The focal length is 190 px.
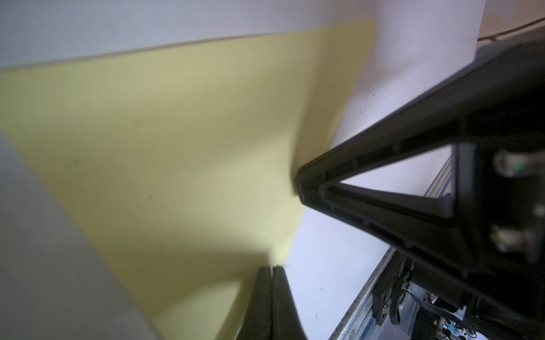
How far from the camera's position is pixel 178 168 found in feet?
0.198

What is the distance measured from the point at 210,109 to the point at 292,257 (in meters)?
0.089

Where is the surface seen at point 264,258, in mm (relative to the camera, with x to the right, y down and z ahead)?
(-4, 42, 96)

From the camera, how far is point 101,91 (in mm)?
45

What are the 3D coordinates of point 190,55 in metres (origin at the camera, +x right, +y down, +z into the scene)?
(-0.023, -0.030, 0.053)

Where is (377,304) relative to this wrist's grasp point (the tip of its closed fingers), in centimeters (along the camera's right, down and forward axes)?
(12.5, 10.0, 12.9)

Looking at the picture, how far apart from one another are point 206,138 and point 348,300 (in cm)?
20.0

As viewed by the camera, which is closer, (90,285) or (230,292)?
(90,285)

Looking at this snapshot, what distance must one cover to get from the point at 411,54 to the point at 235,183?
0.171 m

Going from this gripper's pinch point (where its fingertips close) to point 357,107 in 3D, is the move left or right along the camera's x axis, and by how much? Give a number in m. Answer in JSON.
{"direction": "right", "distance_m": 0.053}

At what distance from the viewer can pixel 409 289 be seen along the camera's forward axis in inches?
10.20

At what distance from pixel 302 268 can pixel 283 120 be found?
0.088m

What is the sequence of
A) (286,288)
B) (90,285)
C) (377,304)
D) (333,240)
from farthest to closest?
(377,304) → (333,240) → (286,288) → (90,285)

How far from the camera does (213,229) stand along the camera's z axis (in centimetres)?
7.4

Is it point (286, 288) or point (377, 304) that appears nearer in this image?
point (286, 288)

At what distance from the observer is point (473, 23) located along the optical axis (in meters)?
0.260

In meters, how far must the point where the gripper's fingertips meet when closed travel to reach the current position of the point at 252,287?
0.011

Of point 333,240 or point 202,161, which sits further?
point 333,240

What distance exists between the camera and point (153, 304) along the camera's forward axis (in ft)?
0.215

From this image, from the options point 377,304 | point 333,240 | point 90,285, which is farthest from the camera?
point 377,304

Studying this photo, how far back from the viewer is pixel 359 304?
20.1cm

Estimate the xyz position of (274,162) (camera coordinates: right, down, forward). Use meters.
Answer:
(0.001, -0.003, 0.085)

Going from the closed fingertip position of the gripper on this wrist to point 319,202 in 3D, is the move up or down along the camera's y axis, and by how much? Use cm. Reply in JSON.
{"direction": "up", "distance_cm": 3.5}

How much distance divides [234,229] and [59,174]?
5.4cm

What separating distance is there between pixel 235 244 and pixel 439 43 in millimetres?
257

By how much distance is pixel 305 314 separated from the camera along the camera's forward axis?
13.5 centimetres

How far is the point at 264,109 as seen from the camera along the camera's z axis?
0.074 meters
